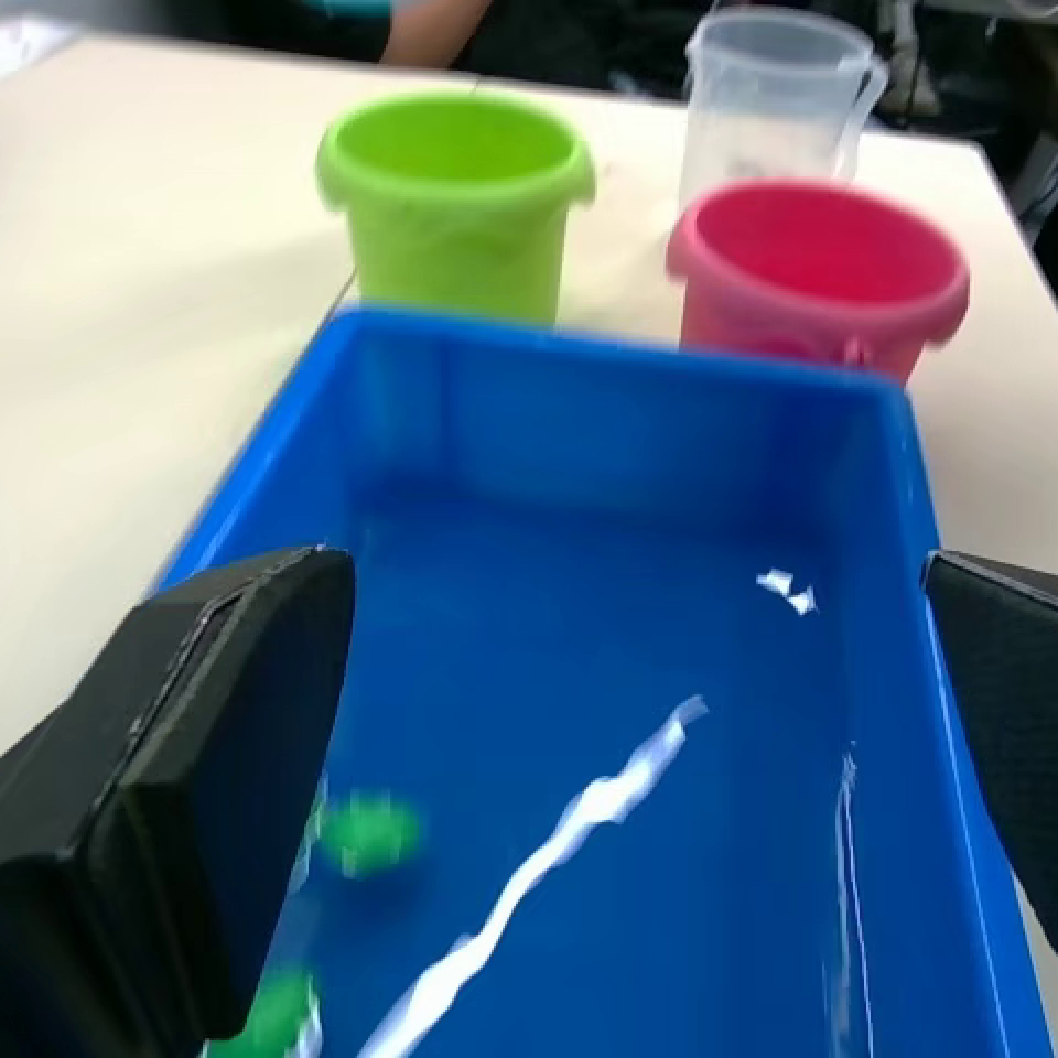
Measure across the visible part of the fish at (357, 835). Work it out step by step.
True size: about 2.5 cm
Endpoints: (319, 848), (417, 816)
Size in pixels = sqrt((417 - 319)^2 + (848 - 816)^2) = 103 px
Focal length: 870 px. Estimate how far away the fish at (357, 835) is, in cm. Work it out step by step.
Depth = focal length * true size / size in pixels = 870 * 2.5 / 103 = 21.1 cm
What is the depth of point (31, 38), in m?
0.685
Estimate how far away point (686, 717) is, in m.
0.261
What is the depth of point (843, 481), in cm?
30.6
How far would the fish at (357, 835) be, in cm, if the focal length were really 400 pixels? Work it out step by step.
Depth = focal length * true size / size in pixels = 400 * 2.5 / 103 = 9.7 cm
